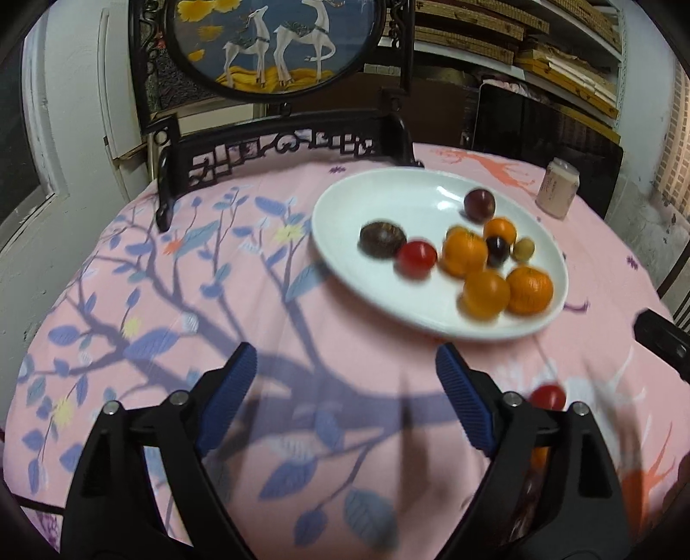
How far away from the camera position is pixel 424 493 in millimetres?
104

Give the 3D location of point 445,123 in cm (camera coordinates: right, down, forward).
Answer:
(42.0, -62.3, 92.4)

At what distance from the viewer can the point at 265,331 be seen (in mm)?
180

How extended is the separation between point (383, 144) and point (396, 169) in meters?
0.119

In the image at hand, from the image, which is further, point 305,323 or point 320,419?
point 305,323

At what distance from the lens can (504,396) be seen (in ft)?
0.230

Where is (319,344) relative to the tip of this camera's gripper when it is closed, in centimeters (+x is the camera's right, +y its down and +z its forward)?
(-1.7, 1.3, 4.3)

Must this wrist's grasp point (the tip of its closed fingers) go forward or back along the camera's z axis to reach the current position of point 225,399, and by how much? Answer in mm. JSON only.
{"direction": "back", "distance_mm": 50}

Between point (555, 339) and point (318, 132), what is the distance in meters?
0.392

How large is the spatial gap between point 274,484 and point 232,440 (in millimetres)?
36

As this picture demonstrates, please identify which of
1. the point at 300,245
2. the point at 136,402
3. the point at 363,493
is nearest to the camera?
the point at 363,493

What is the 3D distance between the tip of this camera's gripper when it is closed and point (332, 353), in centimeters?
4.4

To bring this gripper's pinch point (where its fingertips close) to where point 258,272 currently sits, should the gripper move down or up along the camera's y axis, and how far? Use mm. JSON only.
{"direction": "up", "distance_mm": 35}

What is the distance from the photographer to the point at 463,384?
3.35 inches

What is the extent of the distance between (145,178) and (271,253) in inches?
54.37

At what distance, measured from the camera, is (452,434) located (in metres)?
0.129

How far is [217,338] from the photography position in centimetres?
17.4

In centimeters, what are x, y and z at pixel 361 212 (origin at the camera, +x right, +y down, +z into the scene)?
(1.8, -6.4, 27.7)

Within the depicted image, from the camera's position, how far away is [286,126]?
1.067 ft

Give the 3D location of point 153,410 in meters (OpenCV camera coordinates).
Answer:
(-0.064, 0.046, 0.063)

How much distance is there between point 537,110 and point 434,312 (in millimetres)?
1172

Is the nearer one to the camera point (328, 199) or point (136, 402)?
point (136, 402)

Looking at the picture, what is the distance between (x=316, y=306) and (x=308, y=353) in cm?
3.8

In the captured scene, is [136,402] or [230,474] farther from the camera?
[136,402]

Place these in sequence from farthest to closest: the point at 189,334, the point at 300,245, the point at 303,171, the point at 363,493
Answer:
the point at 303,171 > the point at 300,245 > the point at 189,334 > the point at 363,493

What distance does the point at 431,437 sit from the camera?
0.423 ft

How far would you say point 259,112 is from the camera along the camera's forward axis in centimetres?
89.9
